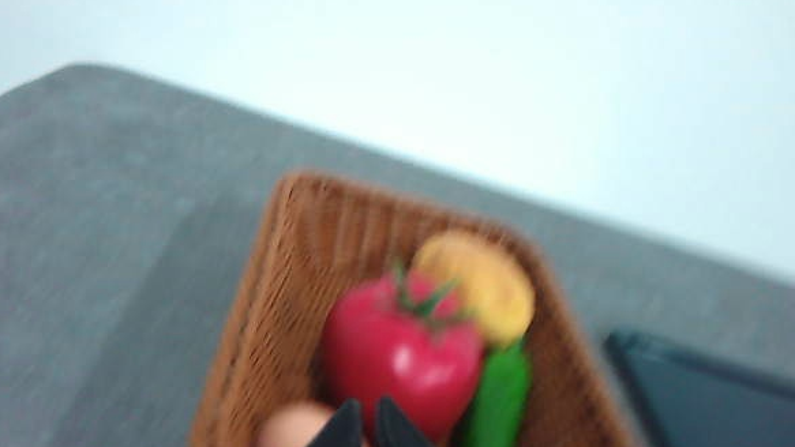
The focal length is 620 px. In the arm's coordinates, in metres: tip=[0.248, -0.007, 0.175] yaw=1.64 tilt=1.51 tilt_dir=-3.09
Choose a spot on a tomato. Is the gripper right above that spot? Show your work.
Tomato: at (400, 348)
Going straight down, the gripper lands: below the picture
Gap right in the picture ≈ 0.034 m
Gap up in the picture ≈ 0.144 m
Picture right, in the arm's axes = (cos(yaw), sin(yaw)) = (cos(1.64), sin(1.64)) = (-0.069, 0.998)
Picture up, in the arm's axes = (-sin(yaw), cos(yaw)) = (-0.998, -0.069)
Move = gap right × picture right + gap up × picture up = 0.034 × (-0.069, 0.998) + 0.144 × (-0.998, -0.069) = (-0.146, 0.024) m
New position = tip + move = (0.248, -0.007) + (-0.146, 0.024) = (0.102, 0.017) m
Length of the move = √((-0.146)² + 0.024²) = 0.148 m
Lined up (within 0.02 m)? 0.148 ≥ 0.02, so no
